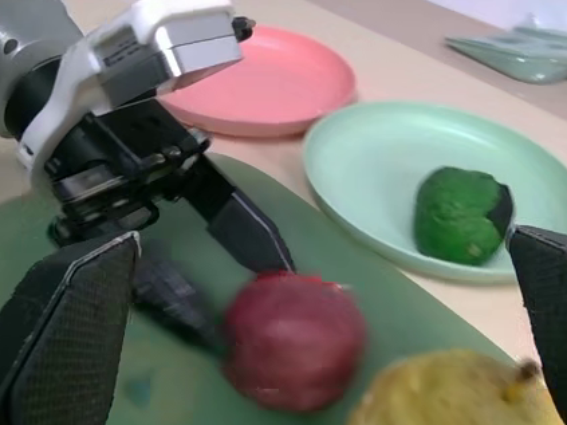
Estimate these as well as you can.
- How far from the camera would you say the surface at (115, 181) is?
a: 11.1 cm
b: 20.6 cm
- b
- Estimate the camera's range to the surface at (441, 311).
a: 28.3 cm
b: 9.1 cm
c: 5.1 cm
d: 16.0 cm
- a
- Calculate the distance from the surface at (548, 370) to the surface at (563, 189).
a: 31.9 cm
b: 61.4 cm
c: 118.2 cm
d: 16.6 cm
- a
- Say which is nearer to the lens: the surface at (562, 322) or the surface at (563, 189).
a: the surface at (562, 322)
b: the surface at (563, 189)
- a
